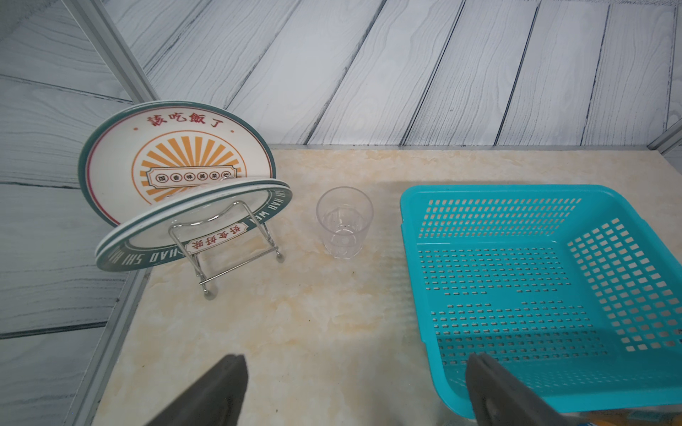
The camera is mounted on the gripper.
[request] Tell me the depth offset from the point at column 286, row 384 to the point at column 114, row 305. In cm, please. Return JSON.
[reply] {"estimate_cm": 8.1}
[request] Say the depth of the point at column 314, row 78. In cm, please. Return JSON.
[reply] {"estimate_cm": 44.7}
[request] Please report the distance between the lens and the point at column 384, row 290. In cm, please. Return JSON.
[reply] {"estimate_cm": 37.3}
[request] What's the distance to the point at column 426, row 28 from the camera position in cm? Return JSON.
[reply] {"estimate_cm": 39.8}
[request] From this vantage point, how far off is the point at column 193, row 374 in cm? Return JSON.
[reply] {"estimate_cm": 30.6}
[request] What distance is there between the point at column 384, row 290 and the point at column 398, row 367 in cm? Return JSON.
[reply] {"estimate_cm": 9.8}
